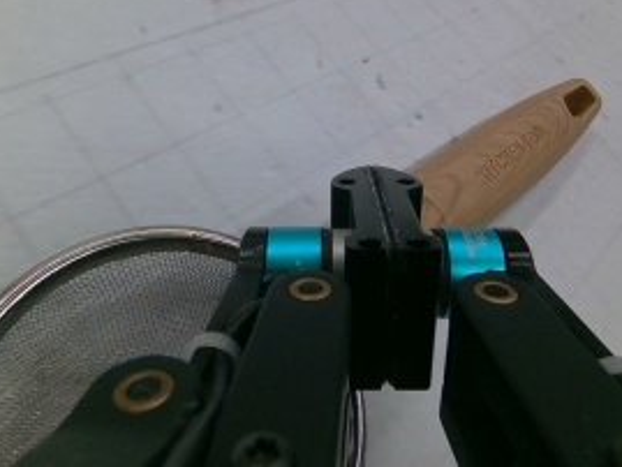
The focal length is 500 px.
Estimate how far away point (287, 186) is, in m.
0.131
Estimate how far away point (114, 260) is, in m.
0.095
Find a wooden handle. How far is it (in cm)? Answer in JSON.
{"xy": [477, 172], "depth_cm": 12.7}
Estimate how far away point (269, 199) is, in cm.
12.7
